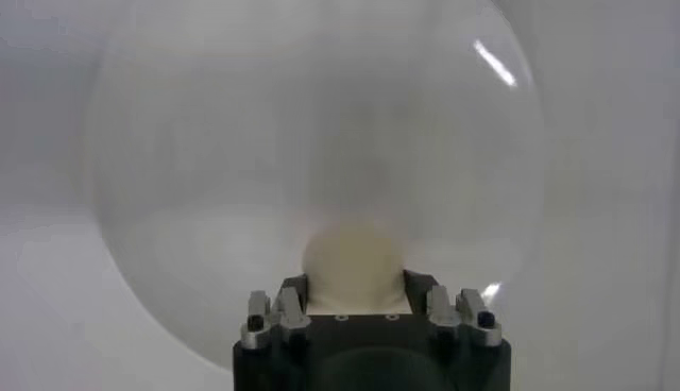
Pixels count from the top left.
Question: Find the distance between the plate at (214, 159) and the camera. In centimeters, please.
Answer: 24.1

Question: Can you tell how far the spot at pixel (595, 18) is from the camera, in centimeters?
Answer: 28.7

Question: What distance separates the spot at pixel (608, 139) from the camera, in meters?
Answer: 0.302

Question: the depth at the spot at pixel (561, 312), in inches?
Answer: 12.3

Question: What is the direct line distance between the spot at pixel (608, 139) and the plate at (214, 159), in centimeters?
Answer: 32.5

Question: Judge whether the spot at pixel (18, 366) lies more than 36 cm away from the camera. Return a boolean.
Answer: false

